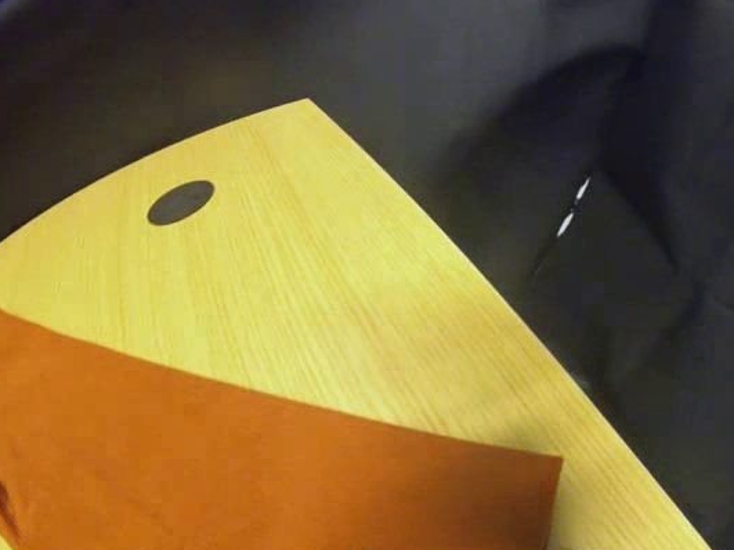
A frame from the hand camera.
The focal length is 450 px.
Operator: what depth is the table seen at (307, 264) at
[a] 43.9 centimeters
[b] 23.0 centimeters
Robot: b
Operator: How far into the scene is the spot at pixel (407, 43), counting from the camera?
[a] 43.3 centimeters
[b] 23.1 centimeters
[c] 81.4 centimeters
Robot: a
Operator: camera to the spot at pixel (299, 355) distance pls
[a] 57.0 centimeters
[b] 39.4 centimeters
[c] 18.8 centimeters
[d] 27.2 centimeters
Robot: c
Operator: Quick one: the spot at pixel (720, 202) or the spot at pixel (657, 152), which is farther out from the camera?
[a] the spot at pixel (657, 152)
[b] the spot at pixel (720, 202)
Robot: a
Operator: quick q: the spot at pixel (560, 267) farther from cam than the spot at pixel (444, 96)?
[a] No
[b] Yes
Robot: b
